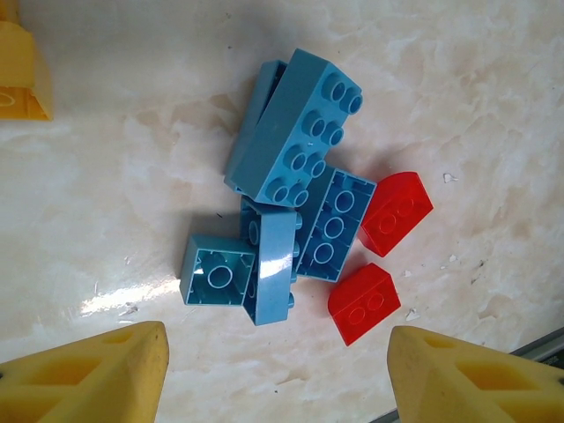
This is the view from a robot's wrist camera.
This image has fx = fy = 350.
From the camera's point of view, is the point at 190,256 more than 100 millimeters away? Yes or no?
yes
So how far away from us is the orange-yellow lego at 18,74 in this picture? (Unit: mm) Reply in plain English.
Its depth is about 112 millimeters.
From the camera's point of view, is the point at 112,283 or the blue legos at 295,150 farther away? Reply in plain English.
The point at 112,283 is further away.
How far does the point at 552,275 lie from the point of view of this shot? (Unit: mm) Reply in plain English.
360 millimeters.
For this image, determine the depth of the point at 340,282. (Unit: mm) Reply in plain English.
242 millimeters from the camera.
Straight-line distance, the orange-yellow lego at 18,74 to the blue legos at 295,150? (Unit: mm) Reply in plain English.
~100 millimeters
Which is at less depth: the point at 443,341 or the point at 513,126? Reply in plain English.
The point at 443,341 sits closer.
the depth at the point at 471,241? (Unit: mm) Reply in plain English.
Roughly 288 millimeters from the viewpoint.
